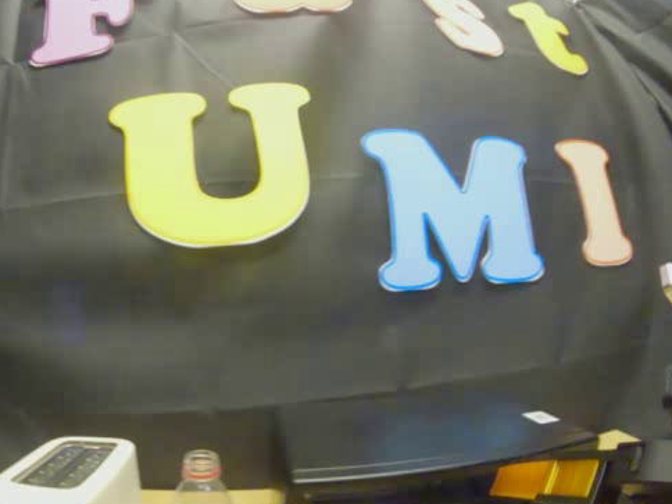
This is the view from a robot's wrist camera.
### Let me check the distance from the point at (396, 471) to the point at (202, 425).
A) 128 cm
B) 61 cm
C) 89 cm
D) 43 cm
D

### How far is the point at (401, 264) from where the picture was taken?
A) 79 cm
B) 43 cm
A

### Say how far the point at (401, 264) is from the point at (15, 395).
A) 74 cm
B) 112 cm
A

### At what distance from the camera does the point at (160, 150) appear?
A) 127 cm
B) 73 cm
B

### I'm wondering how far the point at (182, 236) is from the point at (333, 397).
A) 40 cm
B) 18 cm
A

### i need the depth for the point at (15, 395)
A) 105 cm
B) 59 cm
B

